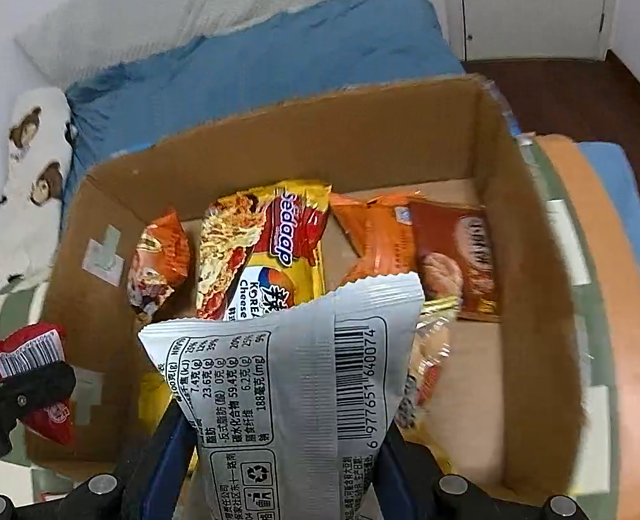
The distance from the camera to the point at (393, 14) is 45.1 in.
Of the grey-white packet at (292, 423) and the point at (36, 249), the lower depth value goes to the grey-white packet at (292, 423).
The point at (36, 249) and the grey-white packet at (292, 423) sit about 49.8 in from each other.
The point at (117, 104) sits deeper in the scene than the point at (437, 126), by 38.6 in.
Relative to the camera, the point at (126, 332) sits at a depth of 13.6 in.
